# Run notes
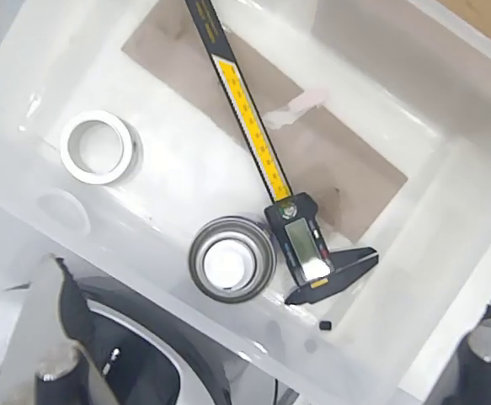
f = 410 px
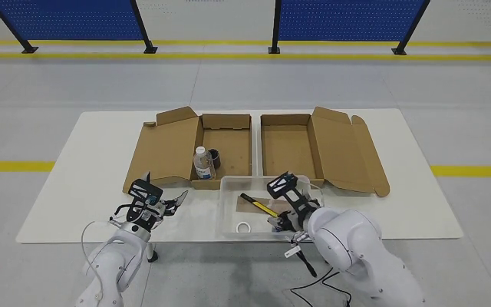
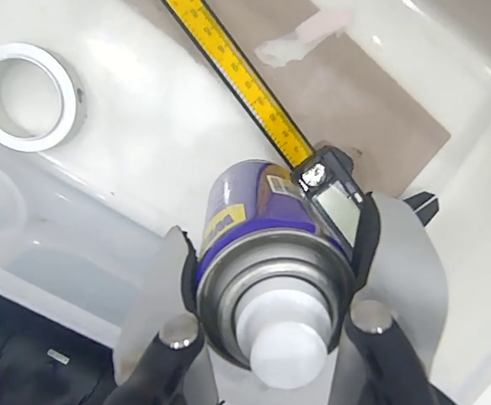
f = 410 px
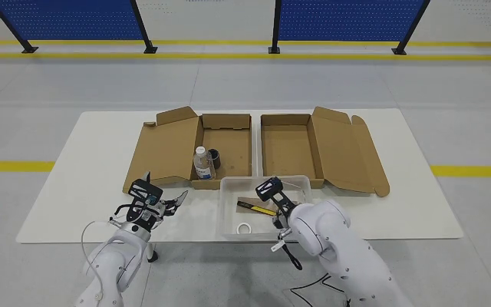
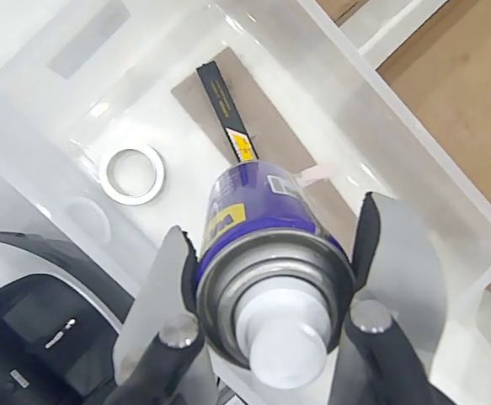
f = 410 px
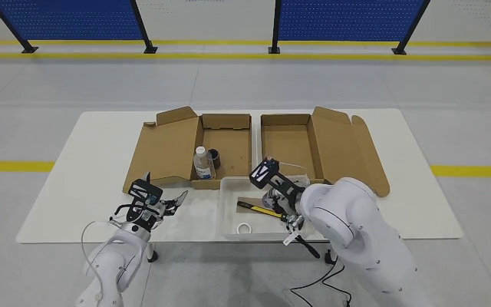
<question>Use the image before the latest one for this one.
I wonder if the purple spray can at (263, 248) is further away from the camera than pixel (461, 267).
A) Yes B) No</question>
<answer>B</answer>
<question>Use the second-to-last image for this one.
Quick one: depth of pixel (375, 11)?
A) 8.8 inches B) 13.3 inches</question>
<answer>B</answer>
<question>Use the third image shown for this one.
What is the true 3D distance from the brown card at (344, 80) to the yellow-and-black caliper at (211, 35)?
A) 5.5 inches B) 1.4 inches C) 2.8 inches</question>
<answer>C</answer>
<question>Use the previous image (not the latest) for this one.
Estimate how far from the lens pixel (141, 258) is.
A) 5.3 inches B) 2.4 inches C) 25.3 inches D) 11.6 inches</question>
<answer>D</answer>
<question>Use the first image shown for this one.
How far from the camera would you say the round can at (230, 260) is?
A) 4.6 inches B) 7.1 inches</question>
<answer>B</answer>
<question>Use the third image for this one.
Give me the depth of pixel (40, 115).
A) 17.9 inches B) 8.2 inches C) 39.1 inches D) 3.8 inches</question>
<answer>B</answer>
